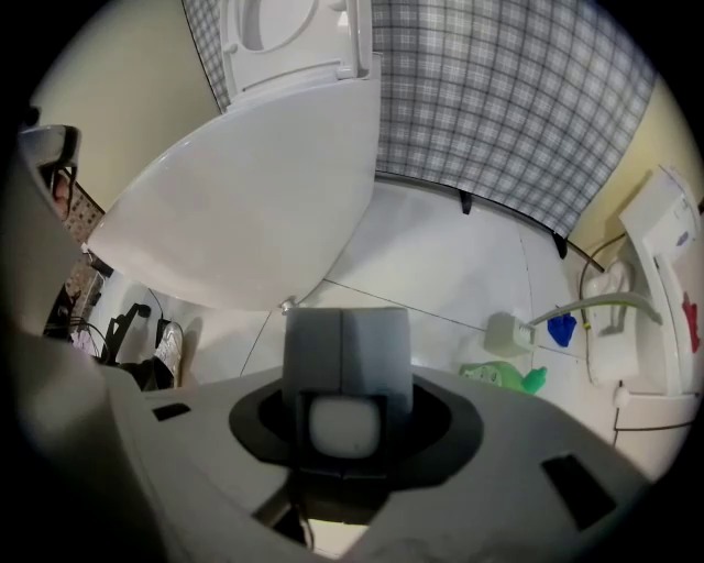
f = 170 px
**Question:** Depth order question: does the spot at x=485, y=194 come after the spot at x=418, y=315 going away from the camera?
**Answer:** yes

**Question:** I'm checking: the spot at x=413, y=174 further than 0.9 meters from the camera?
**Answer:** no

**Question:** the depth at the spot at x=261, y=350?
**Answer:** about 0.400 meters

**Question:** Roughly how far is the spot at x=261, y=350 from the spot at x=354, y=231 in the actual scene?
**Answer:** about 0.477 meters

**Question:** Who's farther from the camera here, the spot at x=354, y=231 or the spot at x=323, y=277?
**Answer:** the spot at x=354, y=231

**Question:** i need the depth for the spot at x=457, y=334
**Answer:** about 0.394 meters

